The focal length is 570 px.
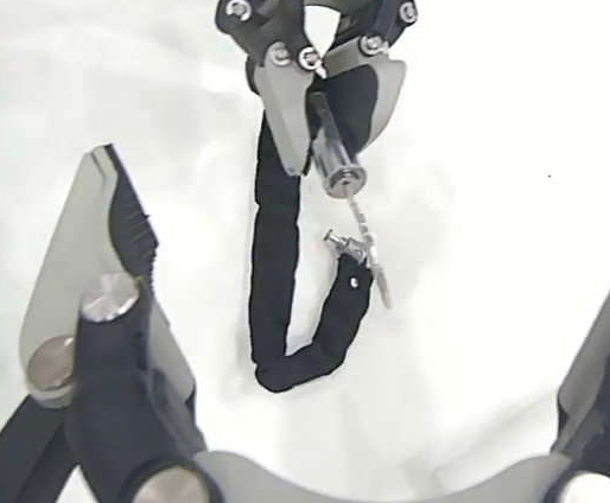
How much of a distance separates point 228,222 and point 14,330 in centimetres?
16.3

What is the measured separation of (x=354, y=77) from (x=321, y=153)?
3.6 cm

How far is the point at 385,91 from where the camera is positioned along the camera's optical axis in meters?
0.23

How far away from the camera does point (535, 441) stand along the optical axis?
44.1 centimetres

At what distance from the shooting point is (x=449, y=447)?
451 millimetres

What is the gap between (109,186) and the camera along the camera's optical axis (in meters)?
0.11

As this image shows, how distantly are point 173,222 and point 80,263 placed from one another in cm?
37.1

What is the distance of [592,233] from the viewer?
47.3cm

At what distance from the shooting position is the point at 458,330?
1.514 feet

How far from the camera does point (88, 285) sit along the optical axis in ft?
0.34

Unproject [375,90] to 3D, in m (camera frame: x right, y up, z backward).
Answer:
(0.025, 0.065, -0.228)

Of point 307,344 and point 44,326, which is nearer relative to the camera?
point 44,326

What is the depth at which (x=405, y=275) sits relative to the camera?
467 millimetres

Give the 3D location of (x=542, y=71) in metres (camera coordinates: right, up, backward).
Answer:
(0.216, 0.164, -0.492)

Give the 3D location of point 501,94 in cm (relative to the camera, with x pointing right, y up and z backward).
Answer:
(17.1, 14.0, -48.8)

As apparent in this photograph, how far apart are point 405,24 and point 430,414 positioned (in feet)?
1.02

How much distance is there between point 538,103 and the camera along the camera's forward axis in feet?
1.60

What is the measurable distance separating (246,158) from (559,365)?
306 millimetres

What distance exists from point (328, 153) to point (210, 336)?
0.26 meters
